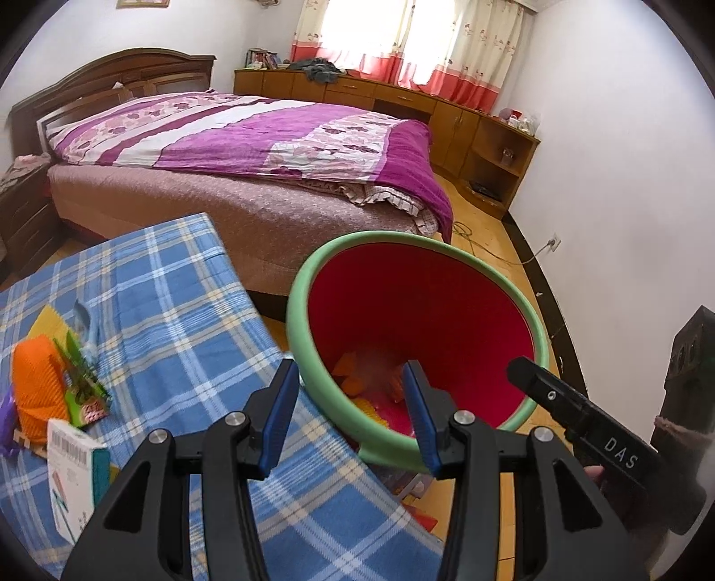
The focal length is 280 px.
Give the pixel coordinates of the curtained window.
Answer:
(402, 40)

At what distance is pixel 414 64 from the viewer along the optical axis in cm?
213.8

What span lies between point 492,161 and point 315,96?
6.234ft

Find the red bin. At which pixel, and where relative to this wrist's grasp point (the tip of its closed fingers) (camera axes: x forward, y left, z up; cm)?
(415, 250), offset (18.8, -7.3, 8.9)

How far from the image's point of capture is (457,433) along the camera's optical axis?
71 millimetres

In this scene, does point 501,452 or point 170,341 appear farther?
point 170,341

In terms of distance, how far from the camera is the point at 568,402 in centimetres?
10.3

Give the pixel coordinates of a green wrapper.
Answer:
(82,384)

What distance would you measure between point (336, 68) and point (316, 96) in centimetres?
47.5

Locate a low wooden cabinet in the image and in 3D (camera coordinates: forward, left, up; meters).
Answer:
(402,96), at (2.213, -0.486, 2.013)

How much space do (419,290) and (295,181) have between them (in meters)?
0.45

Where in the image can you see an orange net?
(35,380)

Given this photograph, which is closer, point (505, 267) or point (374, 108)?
point (505, 267)

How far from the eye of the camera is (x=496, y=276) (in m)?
0.29

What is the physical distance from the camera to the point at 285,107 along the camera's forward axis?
4.578ft

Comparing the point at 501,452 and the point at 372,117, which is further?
the point at 372,117

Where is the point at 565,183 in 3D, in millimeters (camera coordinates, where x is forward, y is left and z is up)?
(1211, -1296, 686)

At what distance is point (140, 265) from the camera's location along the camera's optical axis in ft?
0.78

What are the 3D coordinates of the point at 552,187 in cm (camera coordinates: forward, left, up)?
(136.2, -130.4, 71.0)

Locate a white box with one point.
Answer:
(74, 473)

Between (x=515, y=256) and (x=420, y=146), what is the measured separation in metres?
1.12

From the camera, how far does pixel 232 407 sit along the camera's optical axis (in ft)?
0.55

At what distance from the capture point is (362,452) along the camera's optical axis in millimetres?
166
